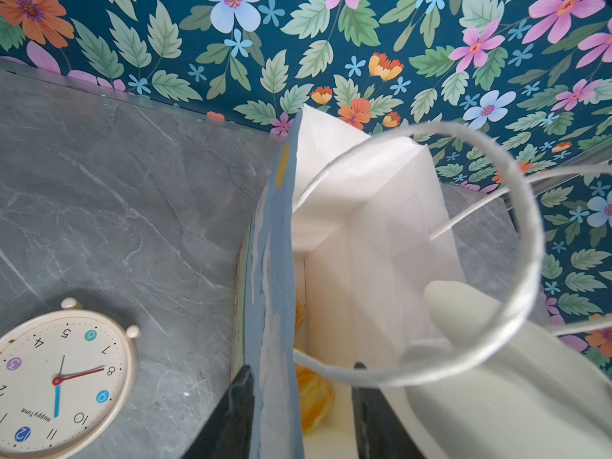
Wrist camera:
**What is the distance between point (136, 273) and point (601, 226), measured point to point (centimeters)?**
96.3 centimeters

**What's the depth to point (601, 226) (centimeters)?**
61.1 centimeters

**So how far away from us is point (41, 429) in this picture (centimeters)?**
22.8 centimeters

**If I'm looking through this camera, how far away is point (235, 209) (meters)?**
0.417 meters

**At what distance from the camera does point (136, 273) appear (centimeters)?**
32.8 centimeters

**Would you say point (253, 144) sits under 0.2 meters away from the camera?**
no

